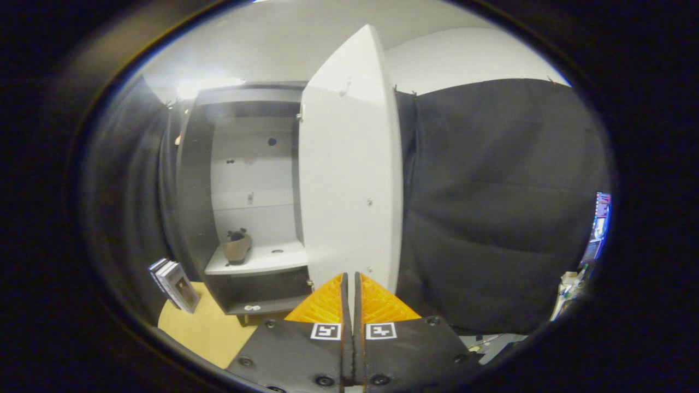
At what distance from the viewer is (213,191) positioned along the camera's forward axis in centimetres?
48.0

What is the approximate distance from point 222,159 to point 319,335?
26.53 inches

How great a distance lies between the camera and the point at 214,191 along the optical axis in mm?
484

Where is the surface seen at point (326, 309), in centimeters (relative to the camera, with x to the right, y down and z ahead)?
(-1.5, 6.8, 8.3)

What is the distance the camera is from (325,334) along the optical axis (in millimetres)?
55

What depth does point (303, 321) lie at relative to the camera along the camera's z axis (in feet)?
0.229

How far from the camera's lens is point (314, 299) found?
0.094 meters

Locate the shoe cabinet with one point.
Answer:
(192,180)

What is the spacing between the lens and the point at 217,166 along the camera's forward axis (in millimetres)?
483

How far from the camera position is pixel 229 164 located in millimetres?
507

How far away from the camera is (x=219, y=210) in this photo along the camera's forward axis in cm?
49.4

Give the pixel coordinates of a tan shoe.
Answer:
[238, 248]

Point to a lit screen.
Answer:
(599, 226)

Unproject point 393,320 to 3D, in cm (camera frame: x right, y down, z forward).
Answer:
(2.0, 6.9, 7.2)
